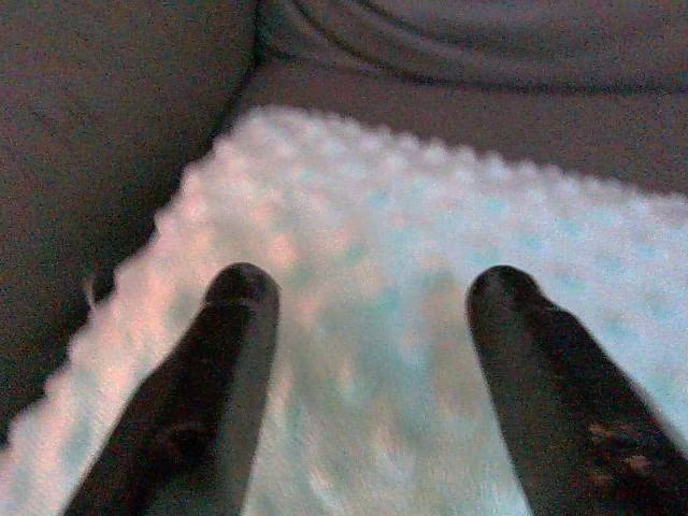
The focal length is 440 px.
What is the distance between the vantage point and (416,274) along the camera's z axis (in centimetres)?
14.1

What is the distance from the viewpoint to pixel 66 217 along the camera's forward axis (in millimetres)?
168

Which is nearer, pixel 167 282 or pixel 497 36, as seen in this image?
pixel 167 282

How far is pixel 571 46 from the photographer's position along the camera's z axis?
331 mm

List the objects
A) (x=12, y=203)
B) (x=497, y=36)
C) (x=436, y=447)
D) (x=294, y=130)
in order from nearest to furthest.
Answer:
(x=436, y=447)
(x=12, y=203)
(x=294, y=130)
(x=497, y=36)

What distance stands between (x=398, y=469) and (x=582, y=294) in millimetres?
89

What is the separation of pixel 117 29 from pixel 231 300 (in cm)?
18.1

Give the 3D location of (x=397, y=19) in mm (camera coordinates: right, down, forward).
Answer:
(37, -179, 329)

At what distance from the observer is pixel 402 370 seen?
0.384 ft

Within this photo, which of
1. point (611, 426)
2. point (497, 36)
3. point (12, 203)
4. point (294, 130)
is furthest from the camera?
point (497, 36)

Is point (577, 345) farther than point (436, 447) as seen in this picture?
No

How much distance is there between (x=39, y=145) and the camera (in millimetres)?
161

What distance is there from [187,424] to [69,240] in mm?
144

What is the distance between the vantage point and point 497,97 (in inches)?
13.54

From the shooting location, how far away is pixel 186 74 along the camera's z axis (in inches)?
9.42

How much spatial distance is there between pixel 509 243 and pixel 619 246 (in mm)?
39

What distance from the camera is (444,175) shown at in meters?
0.180

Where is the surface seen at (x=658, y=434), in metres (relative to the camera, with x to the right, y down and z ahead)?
(0.041, 0.023, 0.057)

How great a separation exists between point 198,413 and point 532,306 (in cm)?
6.2

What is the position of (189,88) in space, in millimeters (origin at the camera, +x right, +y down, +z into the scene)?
(-88, -93, 242)

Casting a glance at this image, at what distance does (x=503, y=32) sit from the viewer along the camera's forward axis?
32.5 cm

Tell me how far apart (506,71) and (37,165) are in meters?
0.318

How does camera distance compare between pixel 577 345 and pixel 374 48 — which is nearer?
pixel 577 345
